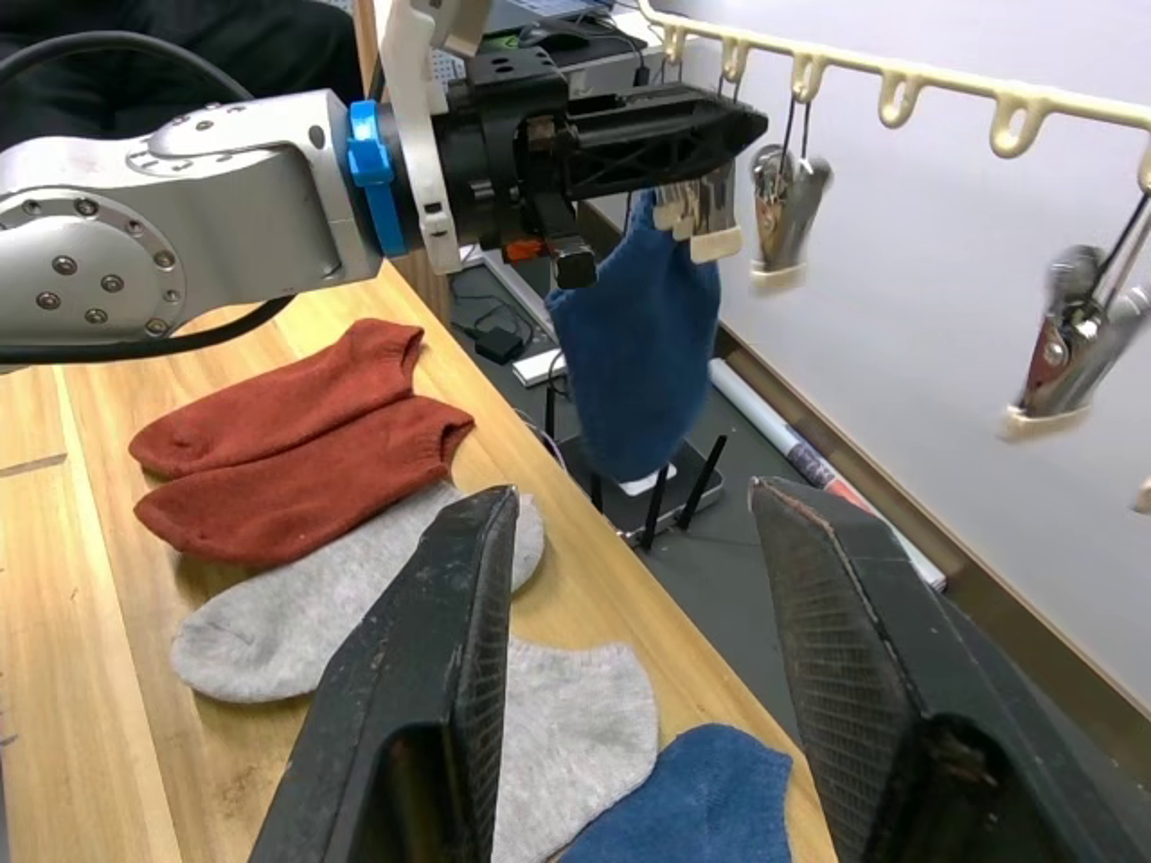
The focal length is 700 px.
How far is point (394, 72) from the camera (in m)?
0.207
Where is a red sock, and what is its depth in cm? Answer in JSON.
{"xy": [281, 409], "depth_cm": 45.0}
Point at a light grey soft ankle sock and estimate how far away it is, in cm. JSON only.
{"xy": [261, 639], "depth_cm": 33.5}
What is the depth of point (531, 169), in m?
0.236
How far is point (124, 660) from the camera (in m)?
0.336
